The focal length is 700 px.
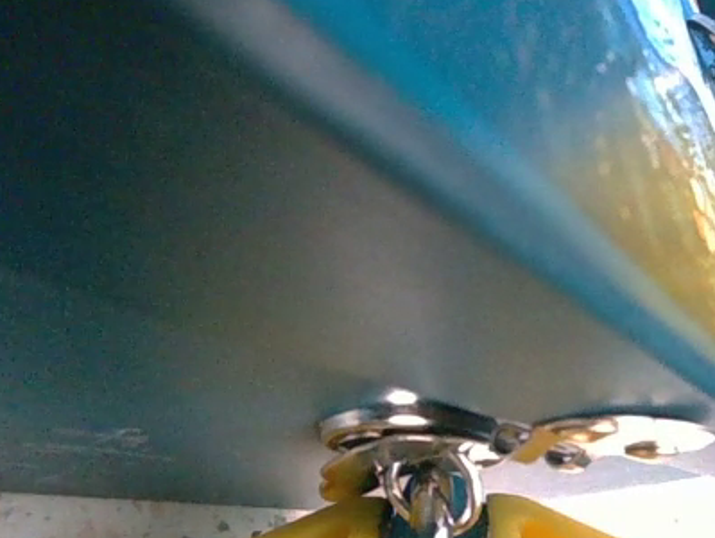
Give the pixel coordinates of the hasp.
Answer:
(570, 440)

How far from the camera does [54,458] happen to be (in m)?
0.07

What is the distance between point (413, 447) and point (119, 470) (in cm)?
3.2

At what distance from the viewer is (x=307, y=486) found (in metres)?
0.09

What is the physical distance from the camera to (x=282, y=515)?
108mm

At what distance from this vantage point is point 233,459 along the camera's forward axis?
7.8 centimetres

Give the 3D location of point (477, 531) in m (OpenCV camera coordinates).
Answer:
(0.013, 0.029, 0.076)

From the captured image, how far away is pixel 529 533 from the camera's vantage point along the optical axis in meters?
0.08

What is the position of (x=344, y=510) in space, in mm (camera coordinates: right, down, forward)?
(-1, 29, 84)

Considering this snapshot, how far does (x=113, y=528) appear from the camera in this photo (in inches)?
3.46

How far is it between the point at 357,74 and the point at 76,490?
0.07m

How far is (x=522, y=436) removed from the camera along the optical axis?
7.5 centimetres

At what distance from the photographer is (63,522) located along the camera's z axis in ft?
0.27
